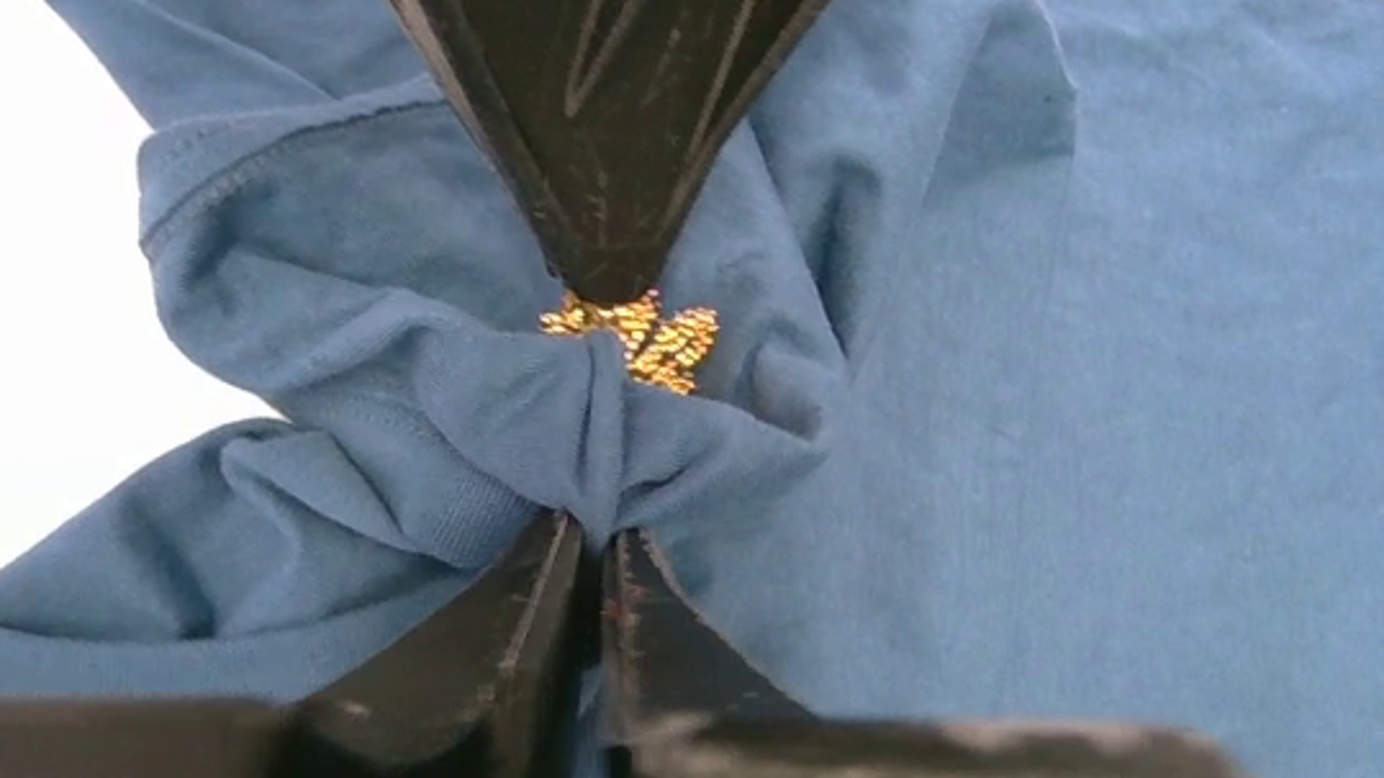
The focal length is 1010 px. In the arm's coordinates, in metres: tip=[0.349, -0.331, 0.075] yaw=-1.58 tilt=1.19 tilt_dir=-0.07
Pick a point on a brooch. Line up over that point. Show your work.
Brooch: at (638, 337)
Going straight down, the gripper lands at: (592, 530)
Error right in the picture ≈ 0.005 m
Error up in the picture ≈ 0.026 m
Picture right, in the arm's axes = (cos(yaw), sin(yaw)) = (cos(-1.58), sin(-1.58)) = (-0.009, -1.000)
Picture up, in the arm's axes = (-sin(yaw), cos(yaw)) = (1.000, -0.009)
Move = error right · picture right + error up · picture up = 0.005 · (-0.009, -1.000) + 0.026 · (1.000, -0.009) = (0.026, -0.005) m
Goal = tip + move = (0.349, -0.331) + (0.026, -0.005) = (0.375, -0.336) m
Distance to move = √(0.026² + (-0.005)²) = 0.026 m
Lined up before moving (within 0.02 m)? 0.026 ≥ 0.02, so no
